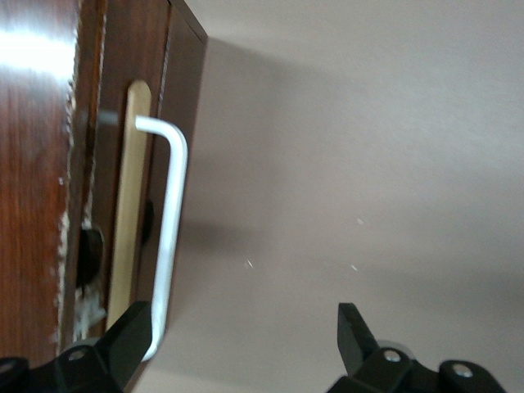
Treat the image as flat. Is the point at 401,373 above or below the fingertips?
below
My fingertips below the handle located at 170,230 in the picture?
yep
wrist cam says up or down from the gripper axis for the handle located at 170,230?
up
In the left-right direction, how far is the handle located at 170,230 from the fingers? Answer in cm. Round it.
left by 5 cm
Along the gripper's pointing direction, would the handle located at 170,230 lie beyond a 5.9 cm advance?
nope
